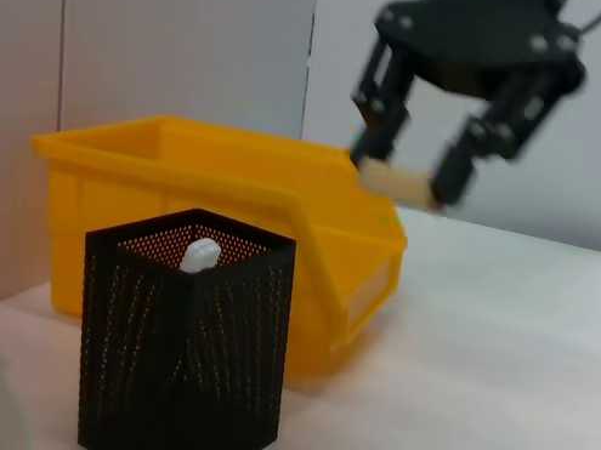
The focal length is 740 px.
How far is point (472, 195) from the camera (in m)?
0.87
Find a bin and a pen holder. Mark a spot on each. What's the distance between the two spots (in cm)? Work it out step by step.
Bin: at (139, 170), depth ~ 44.6 cm
Pen holder: at (185, 349), depth ~ 31.9 cm
Difference in the image plane ~ 9.7 cm
Depth difference = 44.6 - 31.9 = 12.7 cm
Total distance = sqrt(difference in the image plane**2 + depth difference**2) = sqrt(9.7**2 + 12.7**2) = 16.0 cm
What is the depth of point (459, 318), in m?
0.58
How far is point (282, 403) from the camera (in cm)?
42.8
